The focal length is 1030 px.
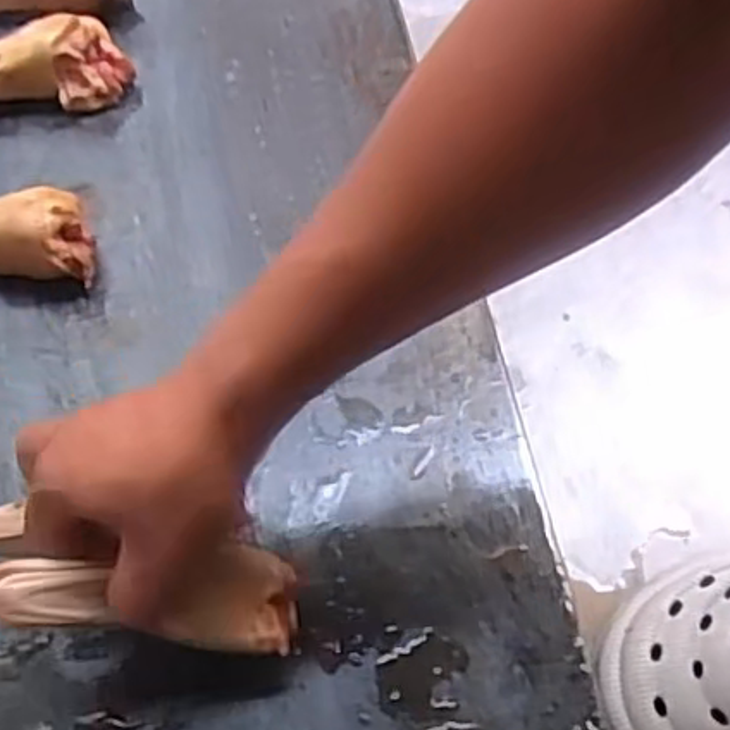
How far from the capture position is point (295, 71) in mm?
664

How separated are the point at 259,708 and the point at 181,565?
3.61 inches

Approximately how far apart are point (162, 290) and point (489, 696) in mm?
287

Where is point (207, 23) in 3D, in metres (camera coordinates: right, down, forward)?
(-0.103, -0.221, 0.691)

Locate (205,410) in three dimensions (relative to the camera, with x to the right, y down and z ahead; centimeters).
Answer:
(-5.8, 1.7, 37.0)

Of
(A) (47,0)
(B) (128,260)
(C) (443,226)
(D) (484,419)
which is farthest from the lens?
(A) (47,0)

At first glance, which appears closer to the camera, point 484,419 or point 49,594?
point 49,594

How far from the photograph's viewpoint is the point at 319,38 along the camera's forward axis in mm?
680

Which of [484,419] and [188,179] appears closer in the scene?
[484,419]

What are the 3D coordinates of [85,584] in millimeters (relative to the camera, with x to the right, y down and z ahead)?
(-115, 90, 413)

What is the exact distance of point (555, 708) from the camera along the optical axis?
1.470 feet

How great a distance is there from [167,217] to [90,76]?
0.351 ft

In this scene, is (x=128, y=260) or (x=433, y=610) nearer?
(x=433, y=610)

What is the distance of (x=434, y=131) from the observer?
0.34 metres

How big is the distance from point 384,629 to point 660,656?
128mm

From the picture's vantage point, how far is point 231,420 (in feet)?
1.22

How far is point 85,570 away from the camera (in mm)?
414

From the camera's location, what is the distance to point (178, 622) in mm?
423

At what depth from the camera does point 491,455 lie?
0.51 metres

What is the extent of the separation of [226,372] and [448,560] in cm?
17.5

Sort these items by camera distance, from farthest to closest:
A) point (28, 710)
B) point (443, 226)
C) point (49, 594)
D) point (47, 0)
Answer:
1. point (47, 0)
2. point (28, 710)
3. point (49, 594)
4. point (443, 226)

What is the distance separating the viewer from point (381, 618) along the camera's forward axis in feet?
1.55

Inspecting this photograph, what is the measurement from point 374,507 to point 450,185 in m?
0.21
